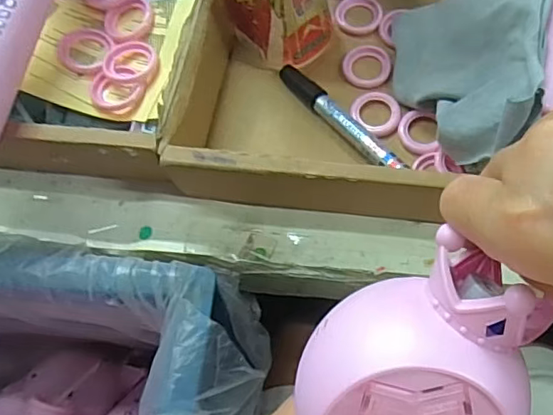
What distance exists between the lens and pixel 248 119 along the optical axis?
1.377 ft

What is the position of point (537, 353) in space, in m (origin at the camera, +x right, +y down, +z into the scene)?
(0.238, 0.133, 0.447)

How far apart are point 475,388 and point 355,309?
0.172ft

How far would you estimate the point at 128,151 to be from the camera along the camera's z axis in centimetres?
36.4

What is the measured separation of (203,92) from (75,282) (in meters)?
0.154

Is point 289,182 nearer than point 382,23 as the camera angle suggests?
Yes

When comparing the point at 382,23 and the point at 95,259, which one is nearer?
the point at 95,259

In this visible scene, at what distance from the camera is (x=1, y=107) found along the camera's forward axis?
1.209ft

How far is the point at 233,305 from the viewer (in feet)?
1.256

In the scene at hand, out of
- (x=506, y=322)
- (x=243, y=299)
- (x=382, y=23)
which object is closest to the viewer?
(x=506, y=322)

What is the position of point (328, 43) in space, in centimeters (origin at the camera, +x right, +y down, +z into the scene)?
(4.4, -12.8, 43.1)

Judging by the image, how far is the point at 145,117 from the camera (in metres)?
0.404

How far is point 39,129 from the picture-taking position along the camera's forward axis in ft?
1.236

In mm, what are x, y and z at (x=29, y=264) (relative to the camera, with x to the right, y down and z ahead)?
(-149, 37, 373)

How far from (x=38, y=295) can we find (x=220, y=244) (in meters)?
0.114

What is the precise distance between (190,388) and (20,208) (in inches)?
7.53

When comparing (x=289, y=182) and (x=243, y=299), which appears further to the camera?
(x=243, y=299)

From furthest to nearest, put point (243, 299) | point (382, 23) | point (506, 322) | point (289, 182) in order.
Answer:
1. point (382, 23)
2. point (243, 299)
3. point (289, 182)
4. point (506, 322)

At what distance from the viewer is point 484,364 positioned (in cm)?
16.6

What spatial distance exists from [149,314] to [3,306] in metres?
0.098

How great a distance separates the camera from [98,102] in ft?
1.350

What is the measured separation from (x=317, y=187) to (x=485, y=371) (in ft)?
0.604

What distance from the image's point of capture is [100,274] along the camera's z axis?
1.191 feet
